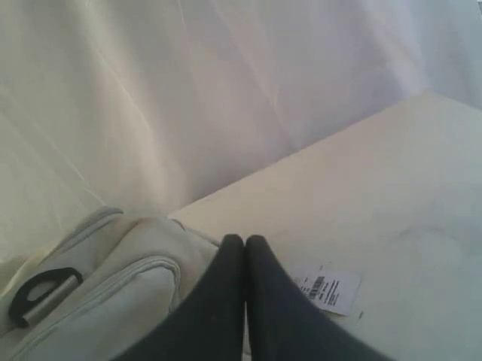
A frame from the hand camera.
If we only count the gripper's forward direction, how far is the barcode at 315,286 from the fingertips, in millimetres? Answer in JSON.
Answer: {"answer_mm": 232}
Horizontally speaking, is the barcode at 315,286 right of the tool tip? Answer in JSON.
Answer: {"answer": true}
